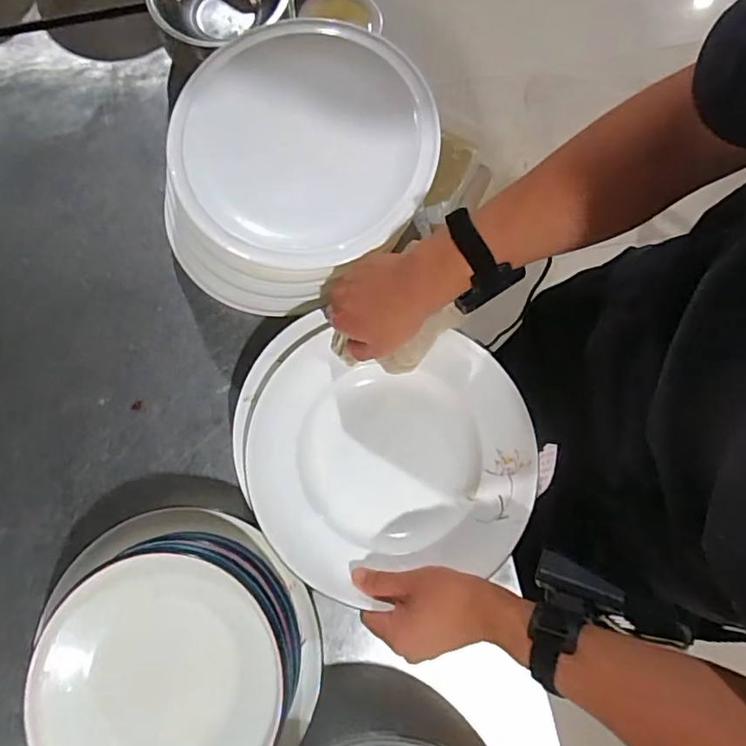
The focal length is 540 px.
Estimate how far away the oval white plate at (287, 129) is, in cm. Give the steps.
Endpoints: (167, 142), (440, 142)
Actual size ≈ 30.4 cm
Apparent size = 440 − 167 = 273 px
Depth = focal length × actual size ÷ apparent size = 540 × 30.4 ÷ 273 = 60.1 cm
